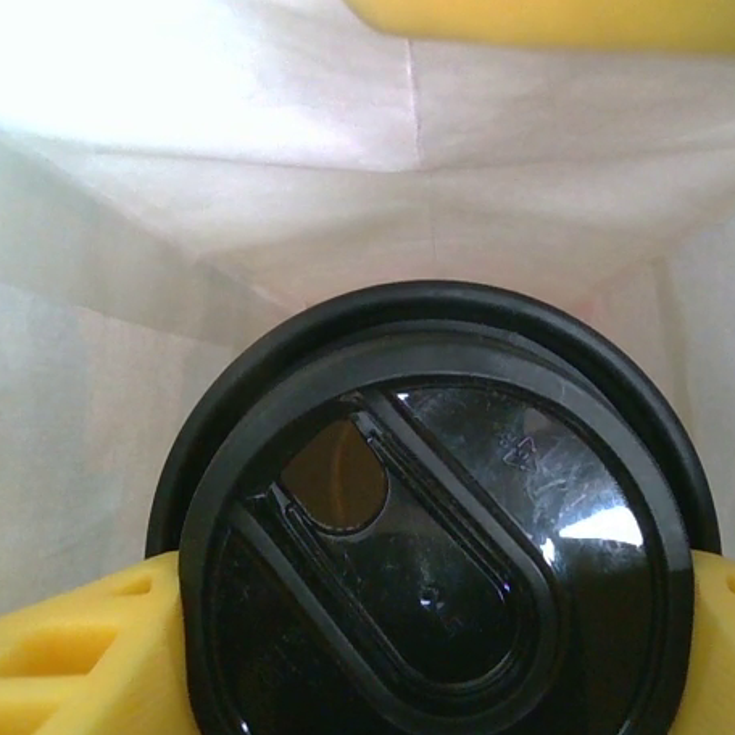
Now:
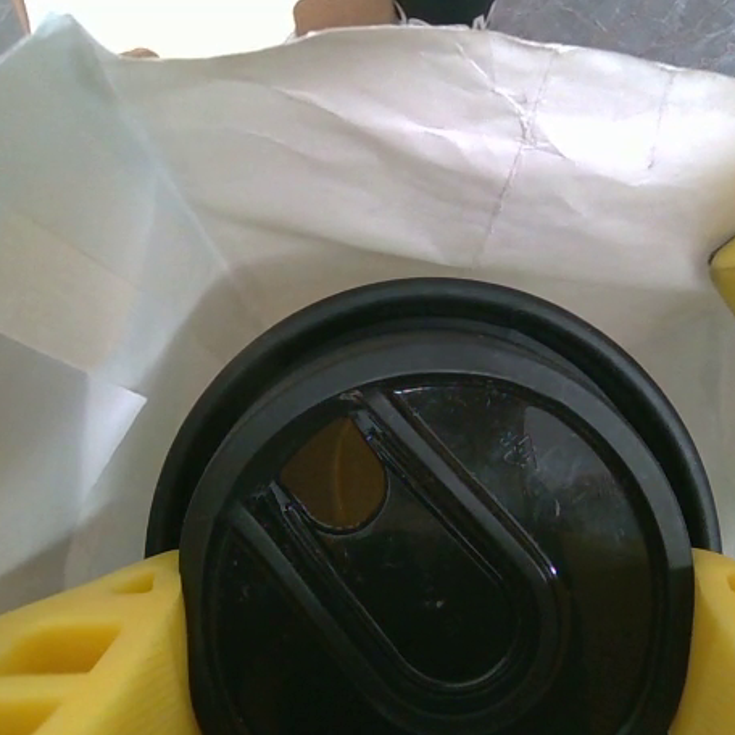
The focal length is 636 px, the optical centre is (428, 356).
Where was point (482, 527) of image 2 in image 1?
moved
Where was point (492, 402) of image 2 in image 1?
moved
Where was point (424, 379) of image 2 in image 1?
moved
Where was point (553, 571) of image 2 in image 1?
moved
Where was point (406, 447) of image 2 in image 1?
moved
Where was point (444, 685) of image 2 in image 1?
moved
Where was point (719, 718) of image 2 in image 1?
on the gripper
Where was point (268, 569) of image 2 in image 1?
moved
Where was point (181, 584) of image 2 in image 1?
on the gripper
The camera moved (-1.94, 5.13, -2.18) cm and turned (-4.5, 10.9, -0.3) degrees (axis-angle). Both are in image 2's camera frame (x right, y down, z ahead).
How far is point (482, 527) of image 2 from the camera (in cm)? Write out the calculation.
Match in image 1: it moved, so can't triangulate
Estimated depth ≈ 8.2 cm
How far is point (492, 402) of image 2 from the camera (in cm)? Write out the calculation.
Match in image 1: it moved, so can't triangulate
Estimated depth ≈ 8.4 cm
